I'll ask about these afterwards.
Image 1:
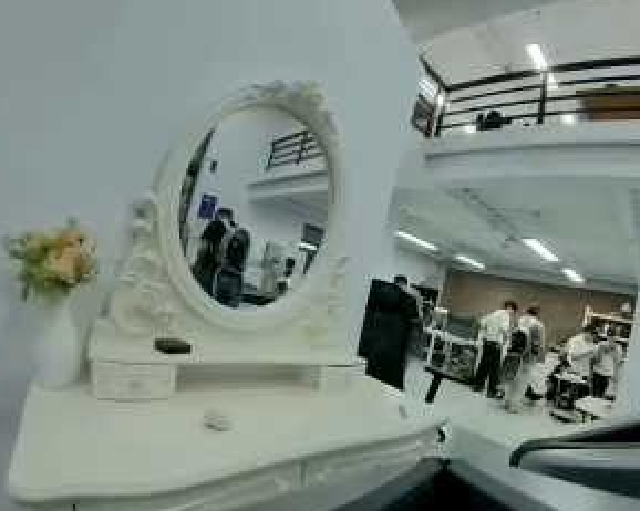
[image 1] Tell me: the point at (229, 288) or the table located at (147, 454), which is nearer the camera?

the table located at (147, 454)

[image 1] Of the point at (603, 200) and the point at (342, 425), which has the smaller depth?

the point at (342, 425)

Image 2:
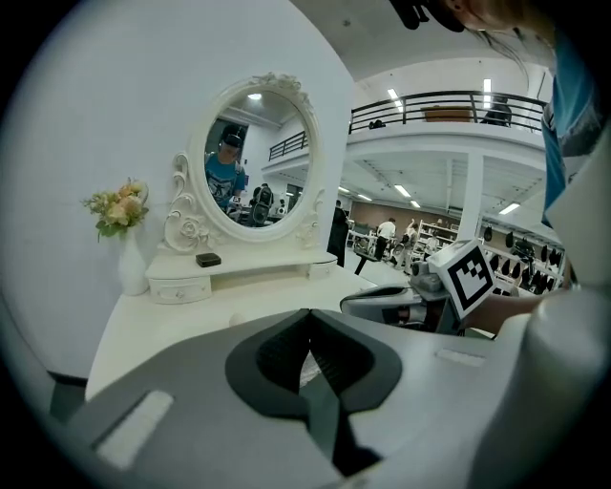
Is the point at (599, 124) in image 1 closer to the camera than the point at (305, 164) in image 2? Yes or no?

no

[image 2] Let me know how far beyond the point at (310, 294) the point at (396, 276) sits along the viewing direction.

296cm

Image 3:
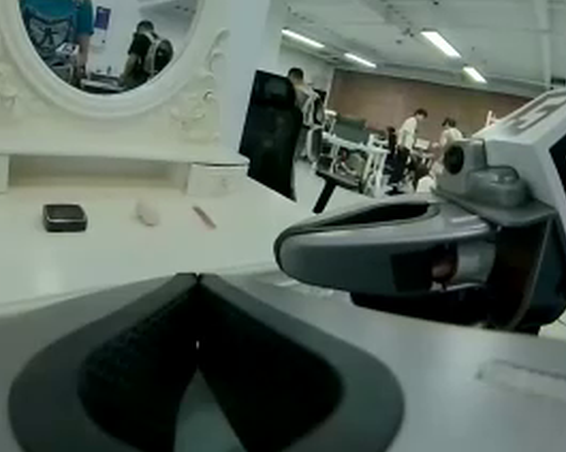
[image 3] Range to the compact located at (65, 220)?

42cm

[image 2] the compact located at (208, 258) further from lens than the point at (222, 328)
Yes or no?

yes

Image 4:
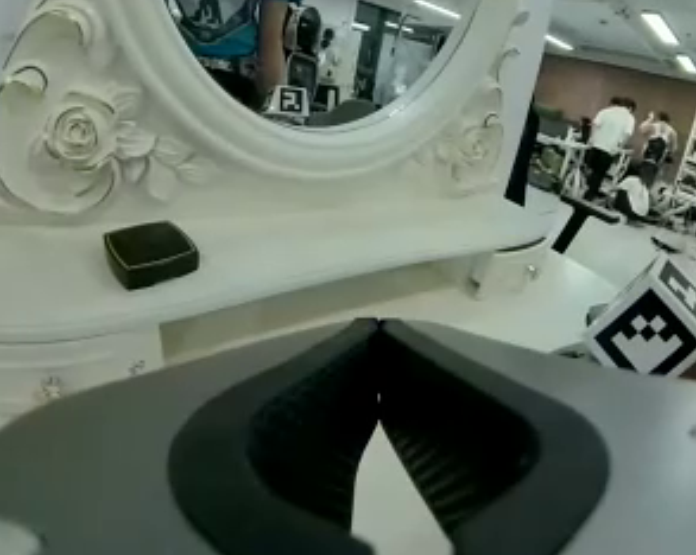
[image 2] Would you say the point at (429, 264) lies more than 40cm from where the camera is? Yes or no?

no

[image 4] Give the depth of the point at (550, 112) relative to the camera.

405cm

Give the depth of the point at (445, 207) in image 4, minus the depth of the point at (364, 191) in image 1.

-63cm

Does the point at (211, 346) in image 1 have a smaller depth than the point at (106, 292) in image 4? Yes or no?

no

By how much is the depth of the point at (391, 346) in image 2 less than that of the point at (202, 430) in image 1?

55cm

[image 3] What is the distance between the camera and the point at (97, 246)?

43cm

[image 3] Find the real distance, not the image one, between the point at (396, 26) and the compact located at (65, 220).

463cm

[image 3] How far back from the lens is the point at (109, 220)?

51cm

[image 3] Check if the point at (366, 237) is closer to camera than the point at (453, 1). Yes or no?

yes

